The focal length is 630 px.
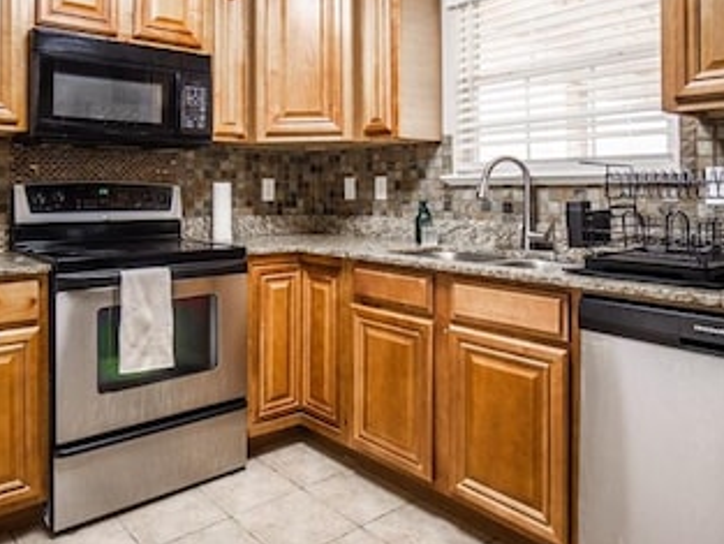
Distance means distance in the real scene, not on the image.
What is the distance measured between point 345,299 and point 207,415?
0.72m

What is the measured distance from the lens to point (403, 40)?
2.81m

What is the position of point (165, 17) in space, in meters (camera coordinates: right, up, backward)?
(-0.87, 1.12, -2.56)

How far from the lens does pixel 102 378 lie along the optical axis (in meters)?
2.20

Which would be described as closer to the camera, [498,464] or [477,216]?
[498,464]

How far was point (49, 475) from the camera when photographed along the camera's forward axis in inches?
83.9

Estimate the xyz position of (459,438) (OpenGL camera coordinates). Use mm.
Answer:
(308, -543, -2265)

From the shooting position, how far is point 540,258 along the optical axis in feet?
8.18

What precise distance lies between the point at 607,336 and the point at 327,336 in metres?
1.23

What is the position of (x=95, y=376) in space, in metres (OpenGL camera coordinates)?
(-0.94, -0.36, -2.17)

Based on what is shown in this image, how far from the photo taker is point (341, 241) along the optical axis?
3071 mm

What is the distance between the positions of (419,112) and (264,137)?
2.43 ft

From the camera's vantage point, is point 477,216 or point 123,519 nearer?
point 123,519

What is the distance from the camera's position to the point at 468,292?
2179 millimetres

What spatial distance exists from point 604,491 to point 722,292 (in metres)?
0.63

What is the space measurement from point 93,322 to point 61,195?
791 mm

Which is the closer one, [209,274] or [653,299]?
[653,299]

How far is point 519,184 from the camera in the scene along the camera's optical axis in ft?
8.96

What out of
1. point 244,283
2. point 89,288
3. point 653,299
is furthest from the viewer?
point 244,283

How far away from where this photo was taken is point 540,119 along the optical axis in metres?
2.71

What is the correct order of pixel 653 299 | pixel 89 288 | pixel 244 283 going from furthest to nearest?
pixel 244 283
pixel 89 288
pixel 653 299

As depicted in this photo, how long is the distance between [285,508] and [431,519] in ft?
1.70

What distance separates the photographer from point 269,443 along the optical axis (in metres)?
2.91
